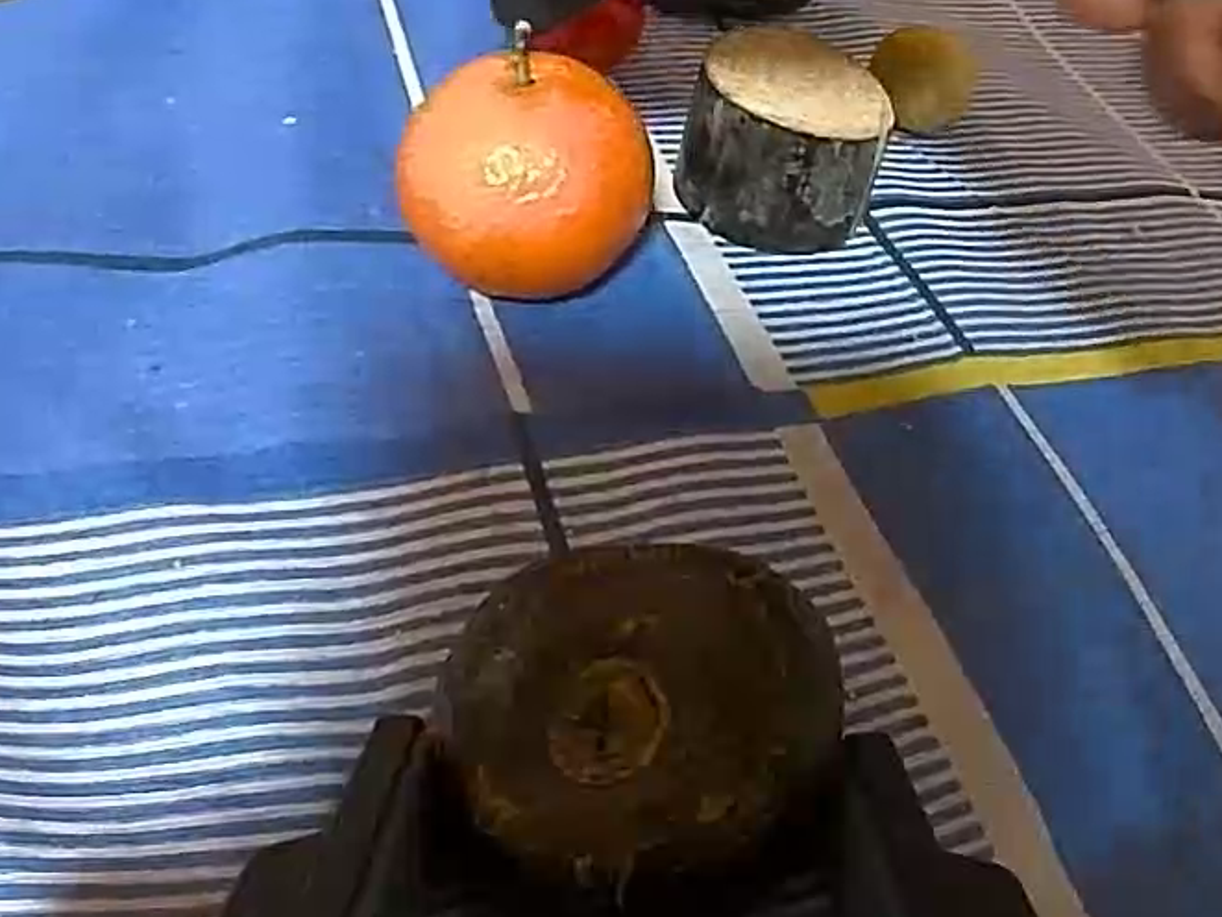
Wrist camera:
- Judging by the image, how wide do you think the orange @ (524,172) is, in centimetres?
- Roughly 3.8 centimetres
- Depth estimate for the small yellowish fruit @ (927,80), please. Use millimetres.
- Roughly 221 millimetres
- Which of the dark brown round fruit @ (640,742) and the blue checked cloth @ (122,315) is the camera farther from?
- The blue checked cloth
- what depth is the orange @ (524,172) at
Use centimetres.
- Roughly 15.6 centimetres
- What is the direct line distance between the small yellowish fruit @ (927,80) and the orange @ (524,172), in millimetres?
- Roughly 107 millimetres
